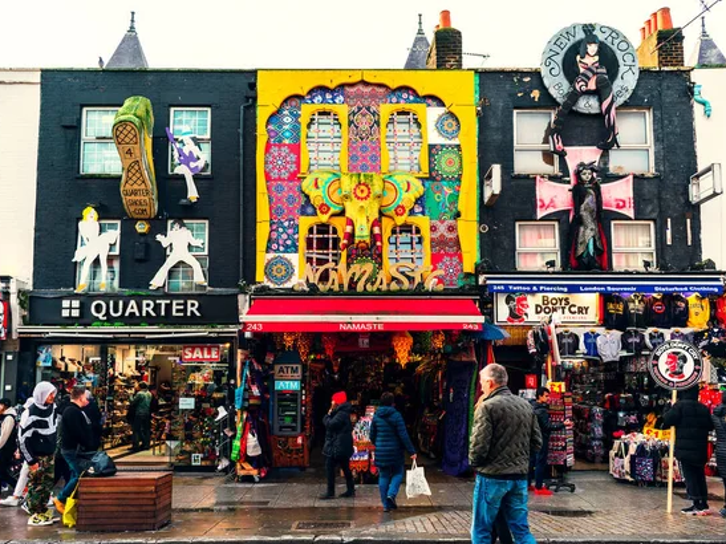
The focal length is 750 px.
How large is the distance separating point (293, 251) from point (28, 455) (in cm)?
715

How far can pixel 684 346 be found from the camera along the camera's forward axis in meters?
11.9

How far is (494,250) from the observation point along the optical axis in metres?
16.5

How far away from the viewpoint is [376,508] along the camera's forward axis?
38.2ft

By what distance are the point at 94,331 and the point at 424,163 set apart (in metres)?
7.84

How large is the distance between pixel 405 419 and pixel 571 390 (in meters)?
4.06

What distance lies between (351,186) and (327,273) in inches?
78.9

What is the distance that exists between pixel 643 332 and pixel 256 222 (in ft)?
27.7

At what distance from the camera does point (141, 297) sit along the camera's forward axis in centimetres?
1588

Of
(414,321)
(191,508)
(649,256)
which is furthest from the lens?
(649,256)

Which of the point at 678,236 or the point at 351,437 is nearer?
the point at 351,437

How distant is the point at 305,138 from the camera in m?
16.5

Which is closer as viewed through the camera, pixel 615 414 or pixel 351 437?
pixel 351 437

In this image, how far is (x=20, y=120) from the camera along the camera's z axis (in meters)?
16.7

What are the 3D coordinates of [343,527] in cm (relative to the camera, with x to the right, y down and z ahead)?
(-27, 350, 1030)

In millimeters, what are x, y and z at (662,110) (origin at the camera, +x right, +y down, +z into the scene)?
(6747, -3628, 16998)

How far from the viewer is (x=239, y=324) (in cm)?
1581

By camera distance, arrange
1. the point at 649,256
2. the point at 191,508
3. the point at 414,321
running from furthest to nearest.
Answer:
the point at 649,256, the point at 414,321, the point at 191,508

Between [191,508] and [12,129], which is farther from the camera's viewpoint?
[12,129]

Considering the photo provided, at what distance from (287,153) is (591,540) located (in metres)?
10.3

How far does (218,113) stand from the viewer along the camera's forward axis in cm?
1675

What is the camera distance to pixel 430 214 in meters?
16.4

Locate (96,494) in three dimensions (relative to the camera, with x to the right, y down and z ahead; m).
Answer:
(-3.56, 2.96, 10.01)
